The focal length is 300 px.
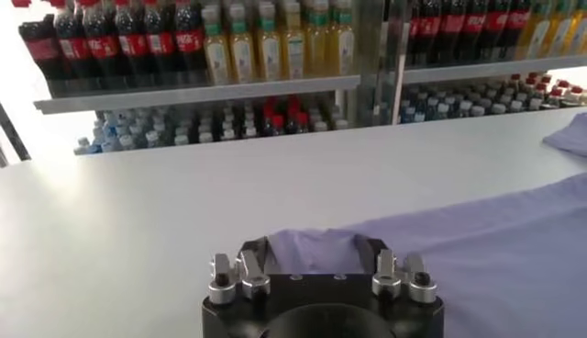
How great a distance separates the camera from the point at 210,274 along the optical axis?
218 mm

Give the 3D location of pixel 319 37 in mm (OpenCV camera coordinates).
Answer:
(73, -383, 847)

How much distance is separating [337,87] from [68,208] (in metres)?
0.760

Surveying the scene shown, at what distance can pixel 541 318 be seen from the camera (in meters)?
0.182

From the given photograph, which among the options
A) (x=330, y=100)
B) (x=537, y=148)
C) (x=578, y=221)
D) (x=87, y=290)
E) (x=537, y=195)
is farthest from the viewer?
(x=330, y=100)

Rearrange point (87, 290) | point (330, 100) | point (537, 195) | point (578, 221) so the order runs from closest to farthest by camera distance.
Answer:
point (87, 290), point (578, 221), point (537, 195), point (330, 100)

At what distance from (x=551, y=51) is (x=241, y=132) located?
1037 mm

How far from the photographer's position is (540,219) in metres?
0.252

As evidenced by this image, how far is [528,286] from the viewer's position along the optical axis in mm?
200

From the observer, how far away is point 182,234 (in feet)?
0.825

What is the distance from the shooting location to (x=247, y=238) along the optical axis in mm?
246

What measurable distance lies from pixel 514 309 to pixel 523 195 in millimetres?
136

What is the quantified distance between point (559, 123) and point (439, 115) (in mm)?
633

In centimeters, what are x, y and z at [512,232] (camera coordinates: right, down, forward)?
(17.5, 4.7, 24.1)

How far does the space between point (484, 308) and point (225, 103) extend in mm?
1068

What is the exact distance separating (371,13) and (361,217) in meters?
0.714

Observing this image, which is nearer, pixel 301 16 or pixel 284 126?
pixel 301 16

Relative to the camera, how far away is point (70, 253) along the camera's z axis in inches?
9.32

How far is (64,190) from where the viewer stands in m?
0.310

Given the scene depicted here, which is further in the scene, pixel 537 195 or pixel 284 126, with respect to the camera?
pixel 284 126

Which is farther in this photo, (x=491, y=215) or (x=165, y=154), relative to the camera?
(x=165, y=154)

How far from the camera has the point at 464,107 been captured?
3.321 ft

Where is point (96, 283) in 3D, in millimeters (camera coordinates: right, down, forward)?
(-140, 78, 213)
